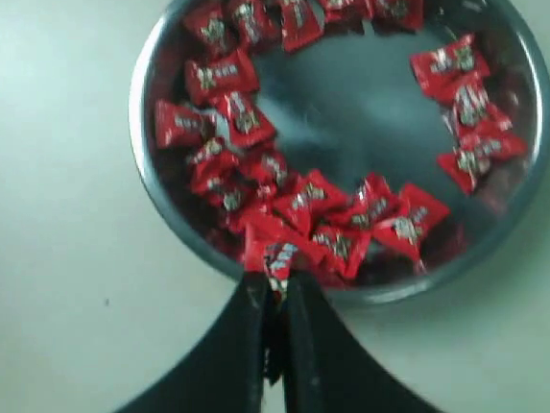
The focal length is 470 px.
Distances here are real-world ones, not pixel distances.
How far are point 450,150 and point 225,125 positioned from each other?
138mm

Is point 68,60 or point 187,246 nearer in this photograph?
point 187,246

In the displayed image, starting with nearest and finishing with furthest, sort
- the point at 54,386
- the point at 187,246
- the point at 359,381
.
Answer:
the point at 359,381 < the point at 187,246 < the point at 54,386

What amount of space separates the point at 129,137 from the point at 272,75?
0.326 ft

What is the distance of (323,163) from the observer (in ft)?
0.945

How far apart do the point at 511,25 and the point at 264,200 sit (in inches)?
6.70

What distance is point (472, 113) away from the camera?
274 mm

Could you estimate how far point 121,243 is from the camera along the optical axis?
0.289 m

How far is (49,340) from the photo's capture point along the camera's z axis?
28.3 cm

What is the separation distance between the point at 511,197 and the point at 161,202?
0.186 metres

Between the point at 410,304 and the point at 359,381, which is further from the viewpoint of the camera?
the point at 410,304

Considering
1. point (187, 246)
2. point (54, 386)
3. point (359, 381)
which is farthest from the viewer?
point (54, 386)

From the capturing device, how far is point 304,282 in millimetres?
109

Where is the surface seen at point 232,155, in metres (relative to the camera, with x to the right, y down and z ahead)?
(-0.024, -0.030, 0.273)

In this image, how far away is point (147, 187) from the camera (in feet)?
0.832

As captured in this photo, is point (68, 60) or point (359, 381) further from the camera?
point (68, 60)

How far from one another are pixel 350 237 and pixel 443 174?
7.3 centimetres

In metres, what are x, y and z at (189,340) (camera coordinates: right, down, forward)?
(-0.049, 0.076, 0.278)

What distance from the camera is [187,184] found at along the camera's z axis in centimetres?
26.9

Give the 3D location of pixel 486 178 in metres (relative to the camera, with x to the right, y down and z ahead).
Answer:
(0.123, -0.017, 0.274)

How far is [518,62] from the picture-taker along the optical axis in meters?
0.262

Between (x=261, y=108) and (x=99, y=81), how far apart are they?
0.109 meters

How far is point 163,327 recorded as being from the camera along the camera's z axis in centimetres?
28.0
